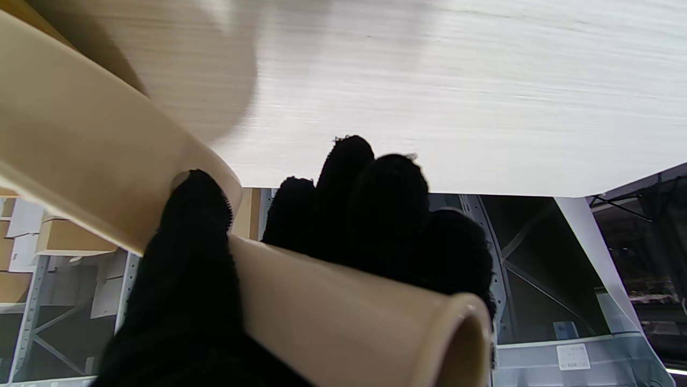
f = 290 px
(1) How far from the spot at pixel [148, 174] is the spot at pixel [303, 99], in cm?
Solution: Somewhere around 13.4cm.
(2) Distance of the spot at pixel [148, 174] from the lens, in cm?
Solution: Depth: 10.0cm.
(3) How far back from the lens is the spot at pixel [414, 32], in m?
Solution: Roughly 0.162m.
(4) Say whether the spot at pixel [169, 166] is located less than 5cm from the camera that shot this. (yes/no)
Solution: No.
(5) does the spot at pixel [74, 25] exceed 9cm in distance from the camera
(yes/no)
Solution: Yes.
